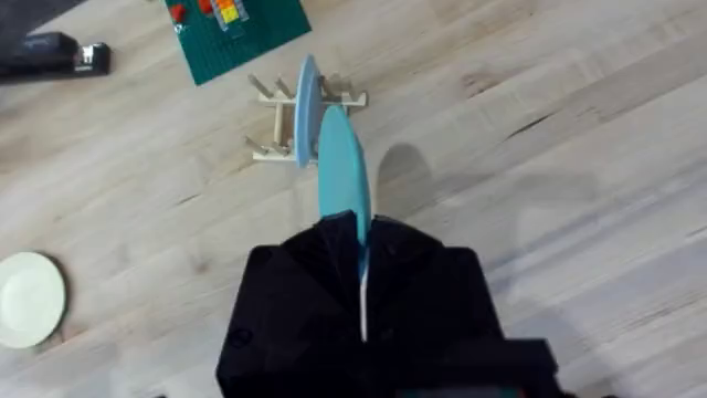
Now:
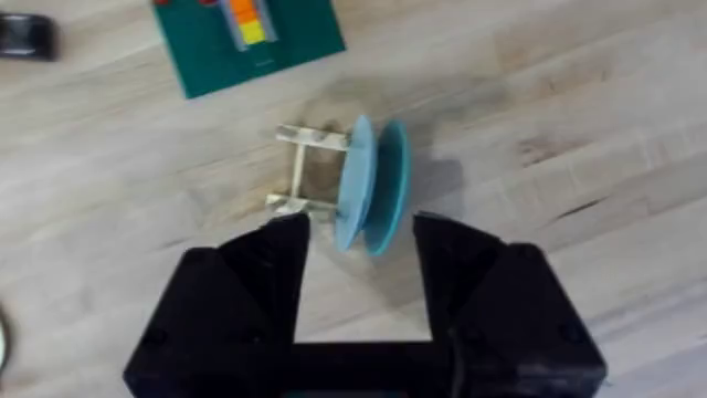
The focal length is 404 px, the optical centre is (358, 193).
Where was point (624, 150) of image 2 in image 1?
[563, 69]
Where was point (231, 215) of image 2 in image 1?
[230, 169]
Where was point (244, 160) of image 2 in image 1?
[239, 125]
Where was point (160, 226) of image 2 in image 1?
[178, 185]
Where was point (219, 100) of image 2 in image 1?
[218, 83]
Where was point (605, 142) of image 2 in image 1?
[543, 65]
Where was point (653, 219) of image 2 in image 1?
[607, 126]
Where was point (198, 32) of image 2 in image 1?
[202, 37]
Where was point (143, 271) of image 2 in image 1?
[165, 223]
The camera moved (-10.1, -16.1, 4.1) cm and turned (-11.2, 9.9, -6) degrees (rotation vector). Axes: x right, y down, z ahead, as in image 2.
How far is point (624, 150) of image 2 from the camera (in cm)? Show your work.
In image 1: (563, 69)
Lens distortion: small
Corrected for the turn = (563, 69) rotated by (11.2, -9.9, 6) degrees = (509, 8)
Disparity in y = 8 - 150 = -142 px
Pixels from centre = 8 - 193 = -185 px
Depth = (focal length * move down - pixels from centre * move ahead) / disparity = (404 * (-16.1) - (-185) * 4.1) / (-142) = (-6504.4 - (-758.5)) / (-142) = -5745.9 / (-142) = 40.5 cm
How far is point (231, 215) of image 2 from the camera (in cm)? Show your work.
In image 1: (230, 169)
Lens distortion: small
Corrected for the turn = (230, 169) rotated by (11.2, -9.9, 6) degrees = (149, 64)
Disparity in y = 64 - 215 = -151 px
Pixels from centre = 64 - 193 = -129 px
Depth = (focal length * move down - pixels from centre * move ahead) / disparity = (404 * (-16.1) - (-129) * 4.1) / (-151) = (-6504.4 - (-528.9)) / (-151) = -5975.5 / (-151) = 39.6 cm
